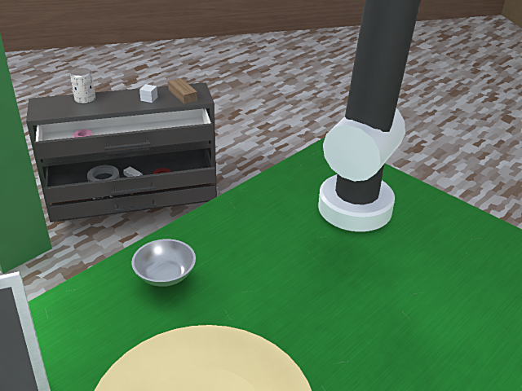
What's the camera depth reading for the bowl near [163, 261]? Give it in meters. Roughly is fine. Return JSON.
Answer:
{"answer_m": 0.83}
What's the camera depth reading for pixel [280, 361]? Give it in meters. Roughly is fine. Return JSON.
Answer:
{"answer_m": 0.69}
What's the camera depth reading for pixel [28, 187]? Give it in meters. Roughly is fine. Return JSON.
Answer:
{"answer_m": 2.05}
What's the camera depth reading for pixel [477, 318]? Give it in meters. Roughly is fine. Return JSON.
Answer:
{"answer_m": 0.77}
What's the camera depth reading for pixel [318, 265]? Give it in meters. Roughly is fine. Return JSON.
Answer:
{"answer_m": 0.84}
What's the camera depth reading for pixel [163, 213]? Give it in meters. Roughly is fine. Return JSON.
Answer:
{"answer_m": 2.43}
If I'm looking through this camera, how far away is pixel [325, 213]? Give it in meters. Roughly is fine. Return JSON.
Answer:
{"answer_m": 0.91}
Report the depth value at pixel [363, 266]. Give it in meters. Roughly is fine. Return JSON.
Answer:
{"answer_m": 0.84}
